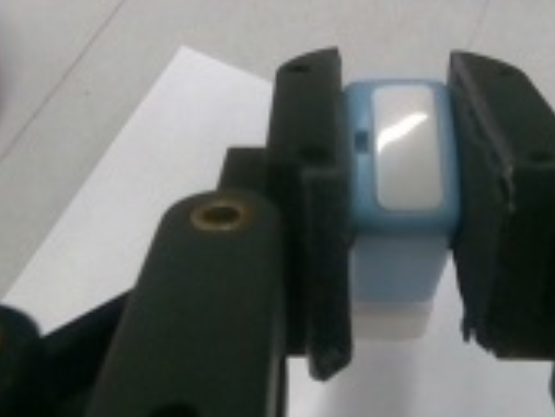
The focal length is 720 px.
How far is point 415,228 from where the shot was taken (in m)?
0.10

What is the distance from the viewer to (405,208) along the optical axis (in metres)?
0.10

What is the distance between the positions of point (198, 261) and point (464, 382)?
4.02 inches

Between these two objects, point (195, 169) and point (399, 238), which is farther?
point (195, 169)

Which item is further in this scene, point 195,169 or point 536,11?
point 536,11

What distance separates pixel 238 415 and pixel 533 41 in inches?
7.05

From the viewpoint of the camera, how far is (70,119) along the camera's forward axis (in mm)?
179

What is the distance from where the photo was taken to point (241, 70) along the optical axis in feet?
0.62

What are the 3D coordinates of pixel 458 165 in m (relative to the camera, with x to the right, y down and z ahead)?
(0.026, -0.006, 0.101)

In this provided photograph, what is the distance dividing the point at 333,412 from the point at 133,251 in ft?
0.19

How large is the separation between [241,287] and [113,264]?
0.327ft

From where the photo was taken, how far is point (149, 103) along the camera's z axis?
18.3 centimetres

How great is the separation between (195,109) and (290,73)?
7.7 cm

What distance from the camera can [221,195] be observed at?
0.08 meters

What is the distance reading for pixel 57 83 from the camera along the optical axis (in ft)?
0.60

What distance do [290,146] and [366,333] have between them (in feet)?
0.17

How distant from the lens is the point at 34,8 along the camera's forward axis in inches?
7.61

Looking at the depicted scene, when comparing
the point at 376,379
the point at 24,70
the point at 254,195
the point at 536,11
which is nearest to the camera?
the point at 254,195

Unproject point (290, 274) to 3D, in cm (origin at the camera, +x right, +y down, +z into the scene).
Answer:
(0.2, 0.8, 9.0)

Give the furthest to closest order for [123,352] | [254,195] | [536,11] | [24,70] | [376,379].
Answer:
1. [536,11]
2. [24,70]
3. [376,379]
4. [254,195]
5. [123,352]

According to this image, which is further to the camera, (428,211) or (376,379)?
(376,379)

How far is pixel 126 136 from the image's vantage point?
17.8 cm

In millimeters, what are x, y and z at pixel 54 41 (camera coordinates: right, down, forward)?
(-57, -44, 189)
